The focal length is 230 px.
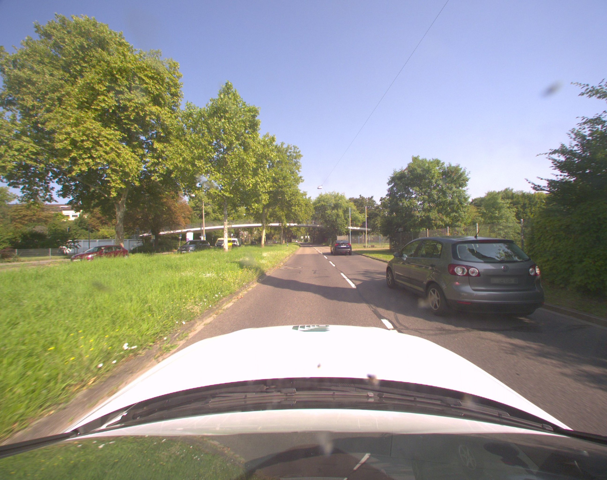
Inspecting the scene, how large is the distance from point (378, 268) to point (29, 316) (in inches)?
446

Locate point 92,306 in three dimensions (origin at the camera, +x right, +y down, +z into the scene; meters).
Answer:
(-3.53, 1.10, 3.73)

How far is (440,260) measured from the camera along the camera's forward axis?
14.7ft

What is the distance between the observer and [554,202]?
18.9 feet

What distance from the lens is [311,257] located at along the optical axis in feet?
66.5

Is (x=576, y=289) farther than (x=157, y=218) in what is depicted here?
No

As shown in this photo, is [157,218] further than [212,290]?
Yes

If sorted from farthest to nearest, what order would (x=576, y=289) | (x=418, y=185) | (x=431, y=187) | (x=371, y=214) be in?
(x=371, y=214) > (x=431, y=187) > (x=418, y=185) > (x=576, y=289)

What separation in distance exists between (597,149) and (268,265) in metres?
11.7

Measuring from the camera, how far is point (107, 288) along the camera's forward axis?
4.86m

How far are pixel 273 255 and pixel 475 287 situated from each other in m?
14.9

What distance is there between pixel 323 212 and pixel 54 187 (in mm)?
40932

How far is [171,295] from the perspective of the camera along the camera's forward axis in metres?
4.55

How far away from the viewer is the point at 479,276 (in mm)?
3601

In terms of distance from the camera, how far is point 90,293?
4.31 meters

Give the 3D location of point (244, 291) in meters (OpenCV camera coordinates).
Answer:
(-1.85, 1.53, 6.64)

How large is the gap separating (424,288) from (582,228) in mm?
4032

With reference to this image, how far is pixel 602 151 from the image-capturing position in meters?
5.33

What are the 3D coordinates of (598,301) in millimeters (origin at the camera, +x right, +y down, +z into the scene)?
(6027, 1276, 4706)

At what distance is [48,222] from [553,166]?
87.2m

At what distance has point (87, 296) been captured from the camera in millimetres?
4148

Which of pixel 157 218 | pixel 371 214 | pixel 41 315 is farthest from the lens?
pixel 371 214

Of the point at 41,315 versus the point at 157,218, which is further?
the point at 157,218
